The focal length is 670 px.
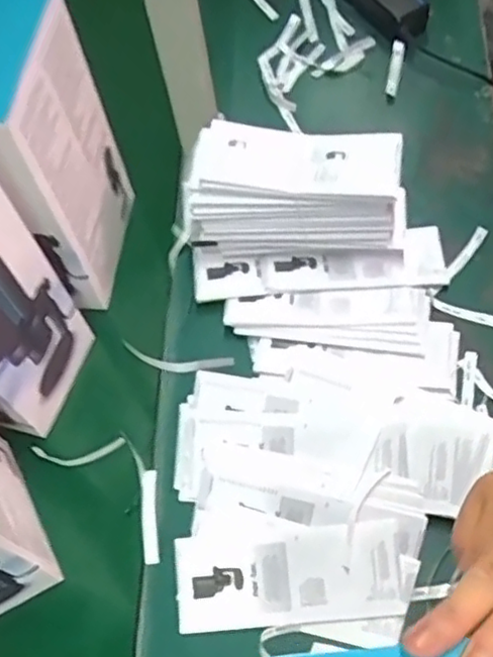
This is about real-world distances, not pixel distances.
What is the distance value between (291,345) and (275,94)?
0.332 metres

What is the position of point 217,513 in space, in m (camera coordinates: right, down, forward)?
(-0.024, 0.154, 0.544)

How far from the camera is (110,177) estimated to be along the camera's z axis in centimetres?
70.1

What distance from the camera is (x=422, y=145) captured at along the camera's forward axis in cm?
75.6

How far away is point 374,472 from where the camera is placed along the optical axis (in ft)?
1.728

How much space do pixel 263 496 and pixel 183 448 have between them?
0.086 meters

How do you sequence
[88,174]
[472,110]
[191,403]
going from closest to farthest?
[191,403] < [88,174] < [472,110]

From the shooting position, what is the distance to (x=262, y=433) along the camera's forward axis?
0.556 m

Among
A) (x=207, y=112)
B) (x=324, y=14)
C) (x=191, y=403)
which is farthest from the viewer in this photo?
(x=324, y=14)

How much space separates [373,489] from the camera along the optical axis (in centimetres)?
52.2

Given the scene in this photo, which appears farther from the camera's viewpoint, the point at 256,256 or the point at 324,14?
the point at 324,14

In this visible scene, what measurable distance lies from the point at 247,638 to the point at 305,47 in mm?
669

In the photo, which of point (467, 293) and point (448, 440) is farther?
point (467, 293)

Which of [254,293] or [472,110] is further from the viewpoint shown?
[472,110]

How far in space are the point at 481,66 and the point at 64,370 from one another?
0.574 m

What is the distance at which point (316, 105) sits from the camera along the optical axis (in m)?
0.811

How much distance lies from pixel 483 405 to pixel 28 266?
396 millimetres

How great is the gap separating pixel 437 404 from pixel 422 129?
0.357 metres

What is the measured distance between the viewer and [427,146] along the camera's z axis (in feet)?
2.493

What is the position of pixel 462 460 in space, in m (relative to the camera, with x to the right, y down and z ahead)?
(0.178, 0.109, 0.533)

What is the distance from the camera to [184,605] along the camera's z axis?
52.1cm

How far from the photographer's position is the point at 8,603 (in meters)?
0.533

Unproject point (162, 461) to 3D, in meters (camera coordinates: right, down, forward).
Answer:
(-0.074, 0.120, 0.595)
